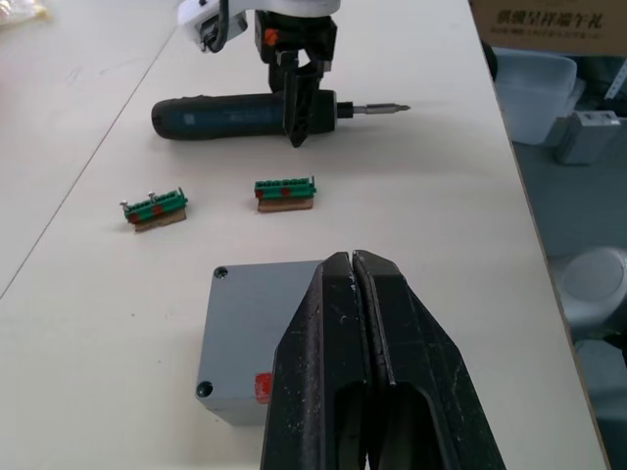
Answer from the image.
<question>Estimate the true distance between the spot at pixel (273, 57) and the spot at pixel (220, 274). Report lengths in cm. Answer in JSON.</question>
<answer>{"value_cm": 18.0}</answer>
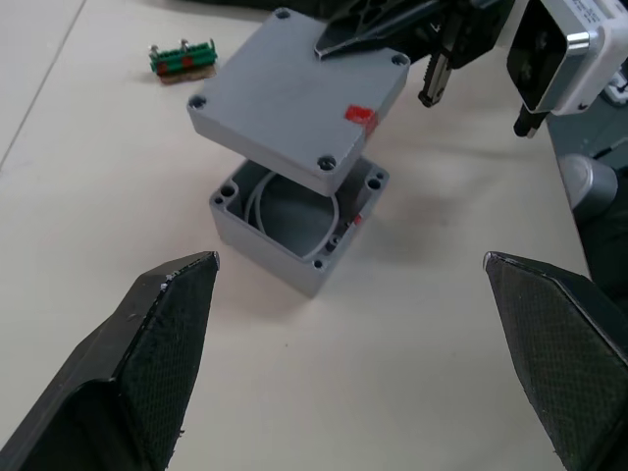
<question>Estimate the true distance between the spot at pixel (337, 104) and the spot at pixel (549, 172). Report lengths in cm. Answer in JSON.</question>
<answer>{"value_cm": 21.7}</answer>
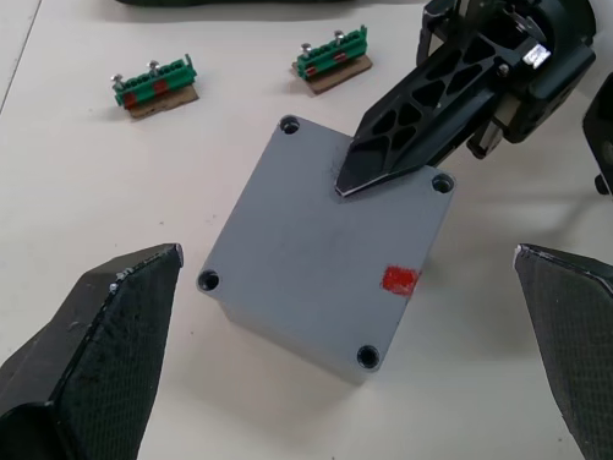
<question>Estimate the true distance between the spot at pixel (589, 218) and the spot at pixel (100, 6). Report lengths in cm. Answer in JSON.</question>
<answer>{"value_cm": 33.6}</answer>
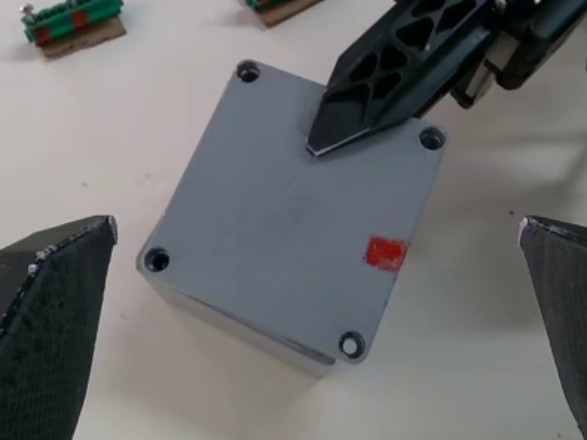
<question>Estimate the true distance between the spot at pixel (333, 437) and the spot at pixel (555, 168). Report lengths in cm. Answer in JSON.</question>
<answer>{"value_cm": 15.1}</answer>
